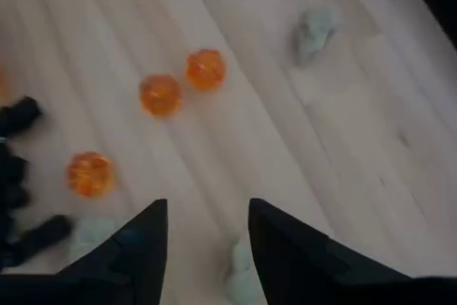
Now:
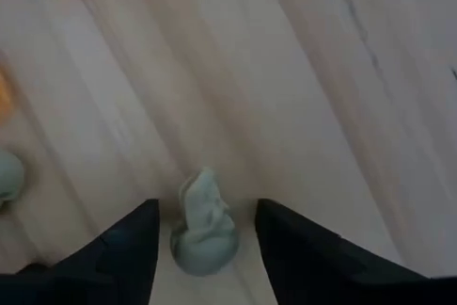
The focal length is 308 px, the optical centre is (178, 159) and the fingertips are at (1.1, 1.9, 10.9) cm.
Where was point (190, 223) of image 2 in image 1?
[237, 270]
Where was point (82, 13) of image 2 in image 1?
[163, 131]
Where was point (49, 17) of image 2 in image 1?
[143, 133]
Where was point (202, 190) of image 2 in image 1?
[242, 250]
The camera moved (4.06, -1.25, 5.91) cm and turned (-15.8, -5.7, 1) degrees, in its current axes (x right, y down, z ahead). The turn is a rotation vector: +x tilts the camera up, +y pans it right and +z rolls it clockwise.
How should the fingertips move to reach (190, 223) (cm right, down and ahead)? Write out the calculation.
Match in image 1: (237, 270)
Lens distortion: small
Corrected for the turn = (237, 270) rotated by (15.8, 5.7, -1) degrees = (266, 181)
Shift in x = 266 − 190 = 76 px
Pixels from centre = 266 − 178 = 88 px
Depth = (focal length × move right − pixels from centre × move ahead) ÷ shift = (308 × 4.06 − 88 × 5.91) ÷ 76 = (1250.48 − 520.08) ÷ 76 = 730.4 ÷ 76 = 9.6 cm
Right of the camera = (x − centre x) × depth ÷ focal length = (190 − 178) × 9.6 ÷ 308 = 0.4 cm
Down from the camera = (y − centre y) × depth ÷ focal length = (223 − 159) × 9.6 ÷ 308 = 2.0 cm
Offset = (right, down, depth) − fingertips = (0.4, 2.0, 9.6) − (1.1, 1.9, 10.9) = (-0.7, 0.1, -1.3) cm
Would the fingertips close on that exact spot? yes
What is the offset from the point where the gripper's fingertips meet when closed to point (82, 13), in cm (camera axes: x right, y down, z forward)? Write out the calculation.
Match in image 1: (163, 131)
Lens distortion: small
Corrected for the turn = (163, 131) rotated by (15.8, 5.7, -1) degrees = (193, 41)
Shift in x = 193 − 82 = 111 px
Pixels from centre = 193 − 178 = 15 px
Depth = (focal length × move right − pixels from centre × move ahead) ÷ shift = (308 × 4.06 − 15 × 5.91) ÷ 111 = (1250.48 − 88.65) ÷ 111 = 1161.83 ÷ 111 = 10.5 cm
Right of the camera = (x − centre x) × depth ÷ focal length = (82 − 178) × 10.5 ÷ 308 = -3.3 cm
Down from the camera = (y − centre y) × depth ÷ focal length = (13 − 159) × 10.5 ÷ 308 = -5.0 cm
Offset = (right, down, depth) − fingertips = (-3.3, -5.0, 10.5) − (1.1, 1.9, 10.9) = (-4.4, -6.9, -0.4) cm
Would the fingertips close on that exact spot? no
